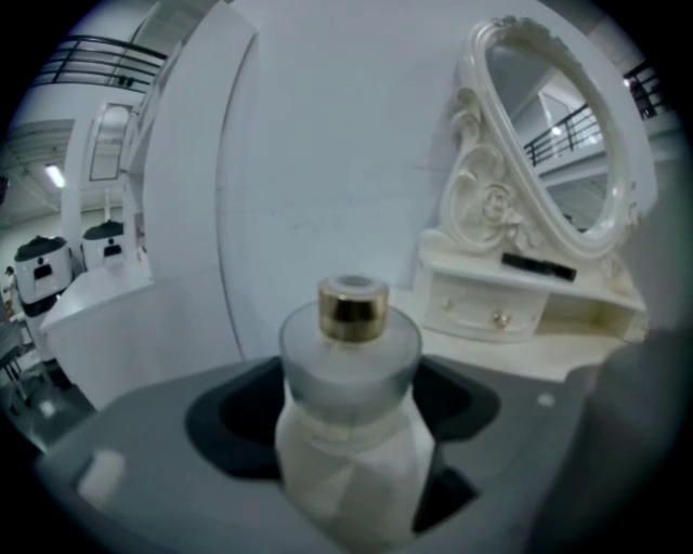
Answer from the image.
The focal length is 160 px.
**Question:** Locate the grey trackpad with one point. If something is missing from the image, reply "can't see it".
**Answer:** can't see it

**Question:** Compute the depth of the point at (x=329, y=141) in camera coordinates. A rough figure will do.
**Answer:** 31 cm

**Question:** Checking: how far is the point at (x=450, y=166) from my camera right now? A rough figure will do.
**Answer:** 25 cm

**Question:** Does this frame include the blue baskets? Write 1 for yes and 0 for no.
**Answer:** 0

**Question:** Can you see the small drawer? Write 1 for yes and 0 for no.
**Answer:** 1

